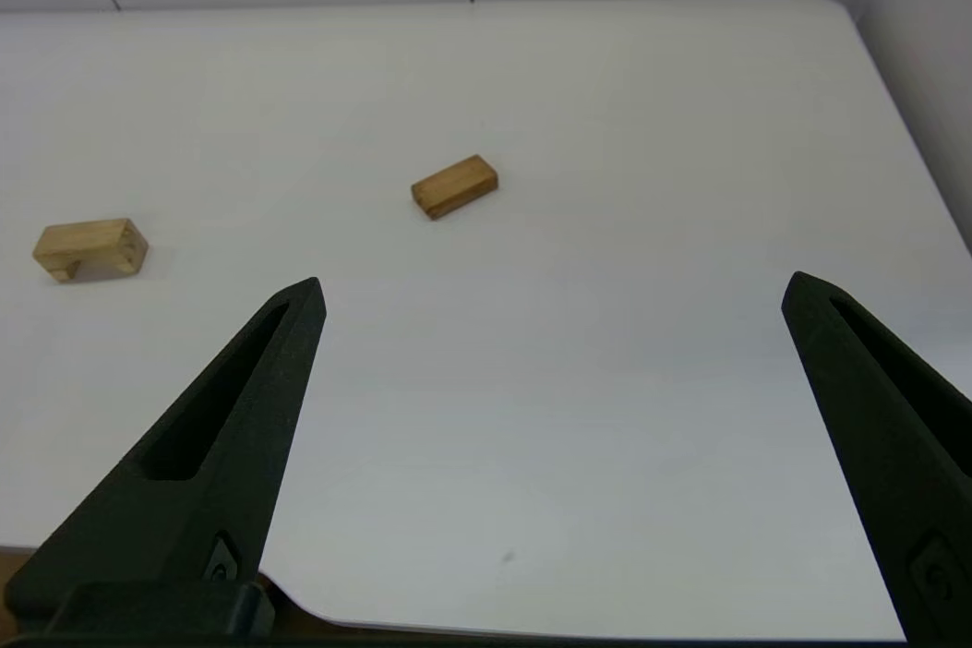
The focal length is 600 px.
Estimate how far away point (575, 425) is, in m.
0.375
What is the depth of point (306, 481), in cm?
35.6
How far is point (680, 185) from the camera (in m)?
0.493
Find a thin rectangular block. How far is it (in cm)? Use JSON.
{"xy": [454, 186], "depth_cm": 45.5}
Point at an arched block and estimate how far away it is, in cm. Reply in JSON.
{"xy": [89, 246], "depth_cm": 40.9}
